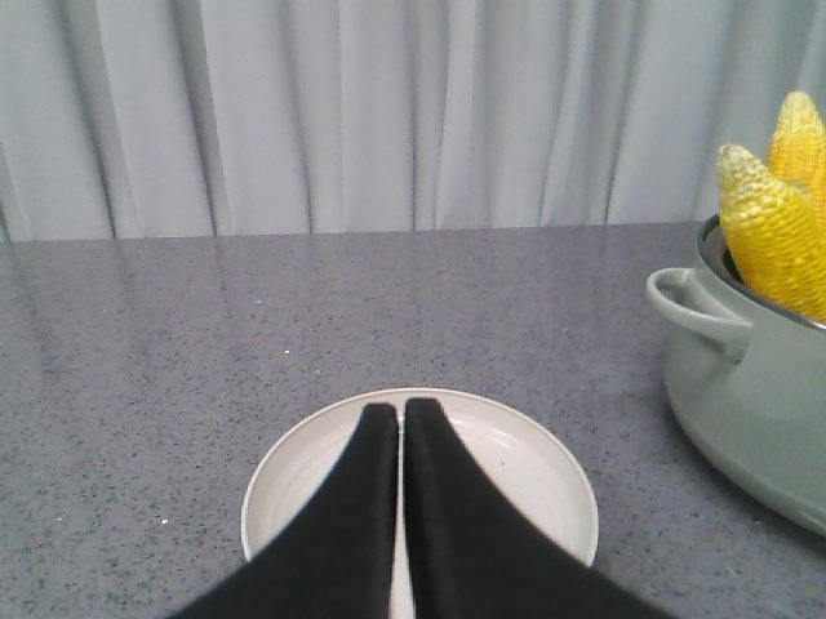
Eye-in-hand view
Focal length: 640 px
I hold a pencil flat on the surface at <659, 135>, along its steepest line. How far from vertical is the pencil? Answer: about 1 degree
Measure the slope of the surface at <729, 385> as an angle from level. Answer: about 89 degrees
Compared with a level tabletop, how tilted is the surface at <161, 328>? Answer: about 0 degrees
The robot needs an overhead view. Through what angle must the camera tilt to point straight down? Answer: about 61 degrees
